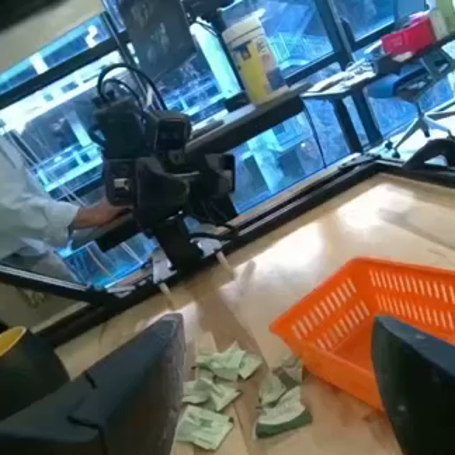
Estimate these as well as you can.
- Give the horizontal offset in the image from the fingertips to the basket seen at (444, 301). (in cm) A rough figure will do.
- 15 cm right
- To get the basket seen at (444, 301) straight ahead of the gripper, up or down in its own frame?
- down
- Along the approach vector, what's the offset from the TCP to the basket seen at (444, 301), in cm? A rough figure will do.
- around 22 cm
